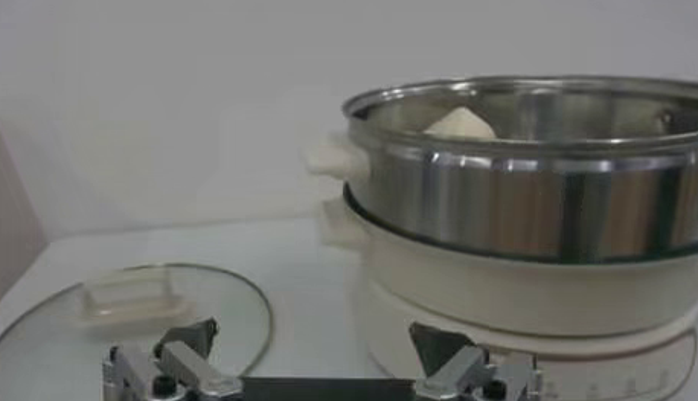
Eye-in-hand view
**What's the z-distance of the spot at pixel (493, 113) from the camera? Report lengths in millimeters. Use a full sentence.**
The depth of the spot at pixel (493, 113) is 524 mm.

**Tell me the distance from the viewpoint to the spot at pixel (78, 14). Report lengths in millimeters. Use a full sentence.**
The z-distance from the camera to the spot at pixel (78, 14) is 630 mm.

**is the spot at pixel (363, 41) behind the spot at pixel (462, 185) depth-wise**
Yes.

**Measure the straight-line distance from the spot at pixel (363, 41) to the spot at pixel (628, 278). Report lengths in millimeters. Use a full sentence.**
Measured point to point, the spot at pixel (363, 41) and the spot at pixel (628, 278) are 485 mm apart.

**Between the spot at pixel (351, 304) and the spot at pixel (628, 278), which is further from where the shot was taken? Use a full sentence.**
Between the spot at pixel (628, 278) and the spot at pixel (351, 304), the greater distance from the camera belongs to the spot at pixel (351, 304).

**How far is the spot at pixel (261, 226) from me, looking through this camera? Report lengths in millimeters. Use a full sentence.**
The distance from the camera to the spot at pixel (261, 226) is 737 mm.

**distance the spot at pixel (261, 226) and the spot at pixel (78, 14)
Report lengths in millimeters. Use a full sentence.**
Measured point to point, the spot at pixel (261, 226) and the spot at pixel (78, 14) are 379 mm apart.

